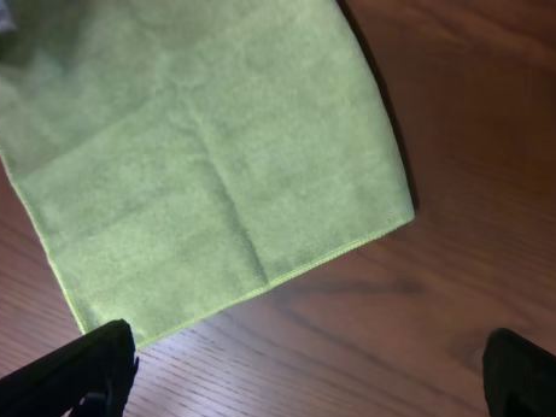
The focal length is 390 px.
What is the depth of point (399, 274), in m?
0.29
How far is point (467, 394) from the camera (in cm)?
28.4
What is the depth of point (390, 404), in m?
0.29
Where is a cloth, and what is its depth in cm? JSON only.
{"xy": [185, 115], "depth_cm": 29.9}
